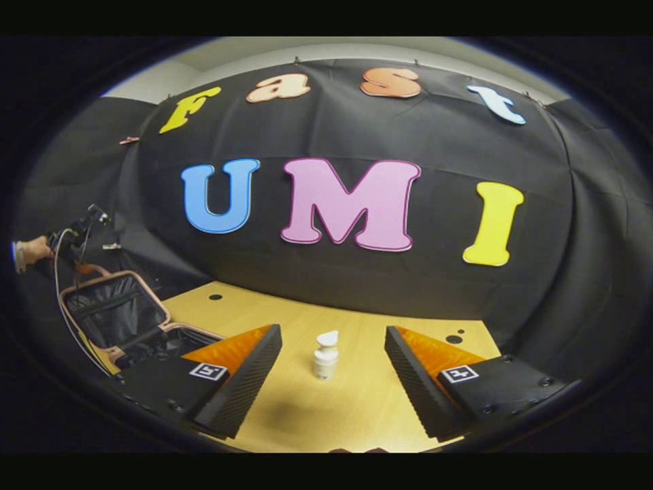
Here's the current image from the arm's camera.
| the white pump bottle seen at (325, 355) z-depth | 31.8 centimetres |
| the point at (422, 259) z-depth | 54.6 centimetres |
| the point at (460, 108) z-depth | 42.1 centimetres |
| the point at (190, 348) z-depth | 38.9 centimetres |
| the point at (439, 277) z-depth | 54.7 centimetres |
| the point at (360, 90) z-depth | 48.5 centimetres |
